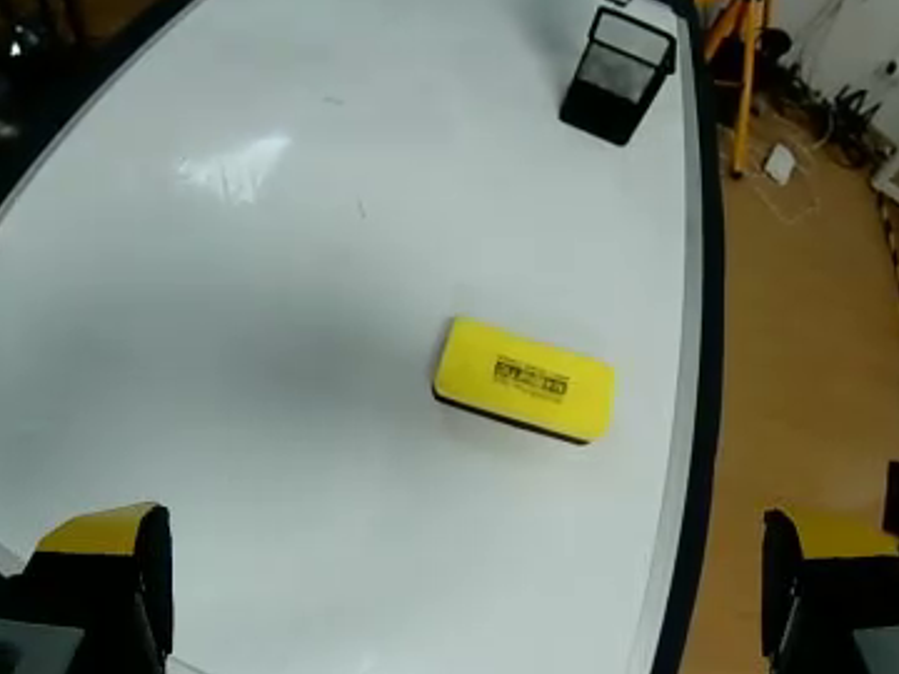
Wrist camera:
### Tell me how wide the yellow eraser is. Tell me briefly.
roughly 51mm

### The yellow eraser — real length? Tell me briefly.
It comes to about 106mm.

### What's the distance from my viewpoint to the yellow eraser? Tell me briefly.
Approximately 308mm.

